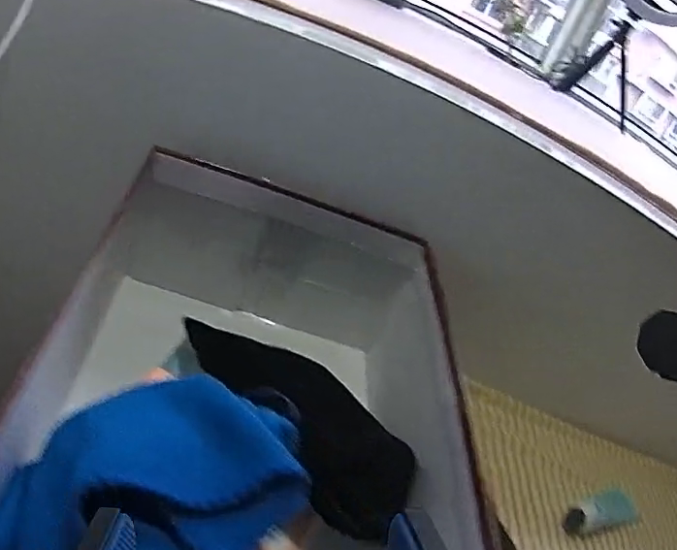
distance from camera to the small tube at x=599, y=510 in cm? Around 39.2 cm.
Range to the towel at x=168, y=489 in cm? I'd estimate 17.5 cm.
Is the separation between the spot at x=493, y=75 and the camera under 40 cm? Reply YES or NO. NO
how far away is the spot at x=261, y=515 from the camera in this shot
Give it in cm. Depth: 19.2 cm.
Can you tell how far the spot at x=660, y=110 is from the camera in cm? Maybe 104.1 cm.
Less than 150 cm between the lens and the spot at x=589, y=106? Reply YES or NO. YES
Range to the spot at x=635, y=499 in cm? About 45.7 cm.
